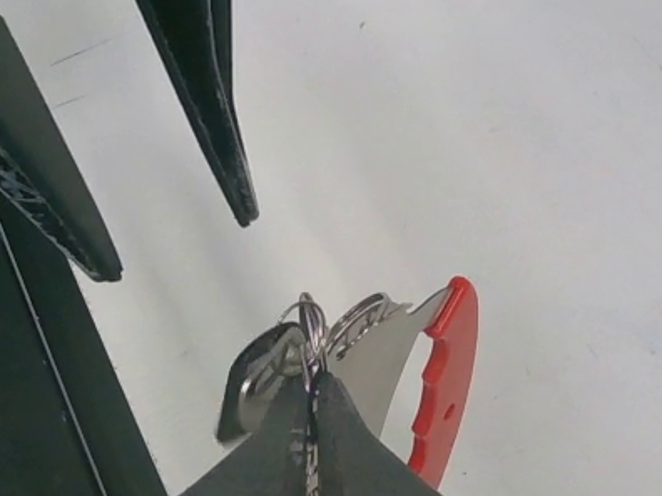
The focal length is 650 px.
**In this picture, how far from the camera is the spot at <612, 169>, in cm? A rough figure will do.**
The camera sees the spot at <612, 169> at a depth of 46 cm.

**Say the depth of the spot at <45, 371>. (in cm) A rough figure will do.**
Relative to the camera, the spot at <45, 371> sits at a depth of 40 cm.

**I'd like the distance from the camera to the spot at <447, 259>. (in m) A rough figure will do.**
From where the picture was taken, the spot at <447, 259> is about 0.43 m away.

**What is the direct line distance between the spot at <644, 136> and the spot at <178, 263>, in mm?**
The actual distance between the spot at <644, 136> and the spot at <178, 263> is close to 336 mm.

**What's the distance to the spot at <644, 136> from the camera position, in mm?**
The spot at <644, 136> lies at roughly 471 mm from the camera.

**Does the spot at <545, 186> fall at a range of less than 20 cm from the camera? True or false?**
false

